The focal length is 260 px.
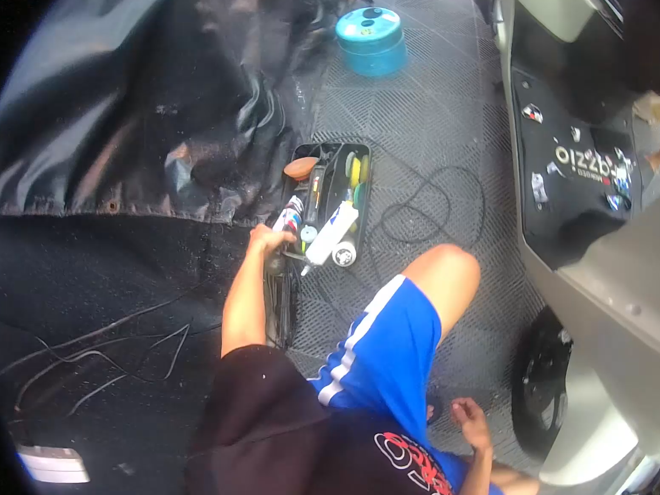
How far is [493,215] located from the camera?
68.7 cm

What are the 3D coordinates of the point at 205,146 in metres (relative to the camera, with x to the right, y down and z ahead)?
(-0.262, -0.206, 0.466)

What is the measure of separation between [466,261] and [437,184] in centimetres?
42.7

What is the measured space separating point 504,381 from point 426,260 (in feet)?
2.022

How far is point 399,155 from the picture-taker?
79.0 centimetres

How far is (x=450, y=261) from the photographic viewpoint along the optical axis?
0.403m

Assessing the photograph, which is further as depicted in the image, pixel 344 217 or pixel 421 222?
pixel 421 222

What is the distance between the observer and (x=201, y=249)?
1.817 ft

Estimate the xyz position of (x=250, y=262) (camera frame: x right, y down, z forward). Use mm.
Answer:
(-159, 28, 504)

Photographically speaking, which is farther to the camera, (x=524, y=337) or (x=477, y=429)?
(x=524, y=337)

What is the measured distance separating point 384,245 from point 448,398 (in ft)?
1.810

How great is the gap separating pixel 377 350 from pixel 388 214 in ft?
1.622

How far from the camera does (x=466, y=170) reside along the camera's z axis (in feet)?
2.368

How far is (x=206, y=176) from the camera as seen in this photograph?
49.5 cm

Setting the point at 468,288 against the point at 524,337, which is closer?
the point at 468,288

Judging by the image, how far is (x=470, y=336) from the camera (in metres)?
0.687

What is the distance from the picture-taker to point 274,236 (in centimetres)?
60.5

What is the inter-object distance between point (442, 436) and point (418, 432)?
500 millimetres

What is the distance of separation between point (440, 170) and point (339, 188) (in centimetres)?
32.6

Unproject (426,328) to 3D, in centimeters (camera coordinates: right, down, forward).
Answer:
(14.6, 12.6, 37.1)

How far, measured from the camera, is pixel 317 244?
2.229 feet
